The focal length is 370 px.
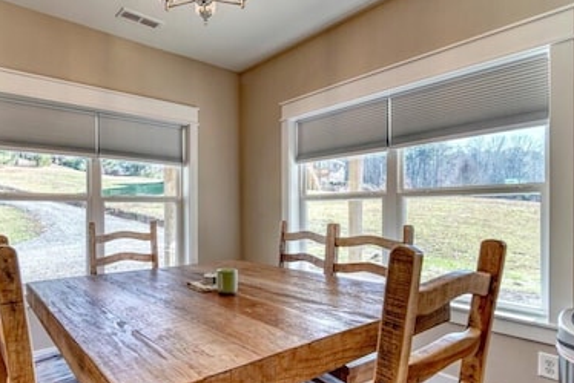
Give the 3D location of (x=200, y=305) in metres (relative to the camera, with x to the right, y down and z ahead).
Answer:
(-0.31, 0.40, 1.21)

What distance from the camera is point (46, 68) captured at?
2408 millimetres

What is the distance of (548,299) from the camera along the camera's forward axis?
2.16 metres

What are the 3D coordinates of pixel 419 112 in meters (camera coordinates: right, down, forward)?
(0.80, -0.49, 2.66)

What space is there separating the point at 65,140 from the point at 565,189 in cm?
302

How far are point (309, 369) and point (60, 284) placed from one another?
119 cm

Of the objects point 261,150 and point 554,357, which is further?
point 261,150

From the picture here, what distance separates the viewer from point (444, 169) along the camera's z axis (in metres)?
2.61

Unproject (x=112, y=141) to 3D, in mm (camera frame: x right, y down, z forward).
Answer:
(-1416, -400, 2777)

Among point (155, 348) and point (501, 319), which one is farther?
point (501, 319)

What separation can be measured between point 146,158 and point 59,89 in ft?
2.77

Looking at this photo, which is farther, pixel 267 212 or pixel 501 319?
pixel 267 212

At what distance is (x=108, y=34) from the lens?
2.75m

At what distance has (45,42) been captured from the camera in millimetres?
2414

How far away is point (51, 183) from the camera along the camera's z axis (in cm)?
244

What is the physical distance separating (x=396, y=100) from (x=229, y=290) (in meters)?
1.94

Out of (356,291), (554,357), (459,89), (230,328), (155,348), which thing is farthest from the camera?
(459,89)

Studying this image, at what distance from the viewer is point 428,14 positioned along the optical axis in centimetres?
258

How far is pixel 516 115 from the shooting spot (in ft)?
7.58

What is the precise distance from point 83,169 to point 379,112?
2.24 meters

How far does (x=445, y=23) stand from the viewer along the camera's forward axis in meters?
2.52

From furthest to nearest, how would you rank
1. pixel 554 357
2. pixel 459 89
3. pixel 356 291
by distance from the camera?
pixel 459 89 > pixel 554 357 > pixel 356 291

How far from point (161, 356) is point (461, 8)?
8.32ft
